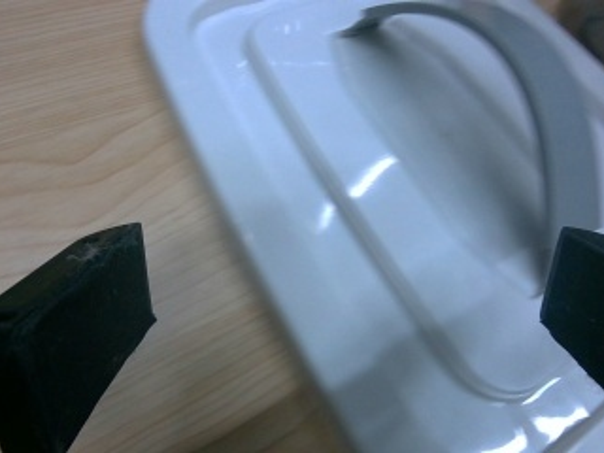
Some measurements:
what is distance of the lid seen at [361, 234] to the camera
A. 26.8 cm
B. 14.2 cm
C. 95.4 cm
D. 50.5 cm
B.
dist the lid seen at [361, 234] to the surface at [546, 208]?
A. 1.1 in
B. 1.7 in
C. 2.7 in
C.
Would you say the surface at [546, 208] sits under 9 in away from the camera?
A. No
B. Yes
B.
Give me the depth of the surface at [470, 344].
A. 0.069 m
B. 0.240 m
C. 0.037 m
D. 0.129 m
D.
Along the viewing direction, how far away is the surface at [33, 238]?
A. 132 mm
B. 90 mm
A.
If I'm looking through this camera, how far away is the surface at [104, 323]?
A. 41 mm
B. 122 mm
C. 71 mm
C.
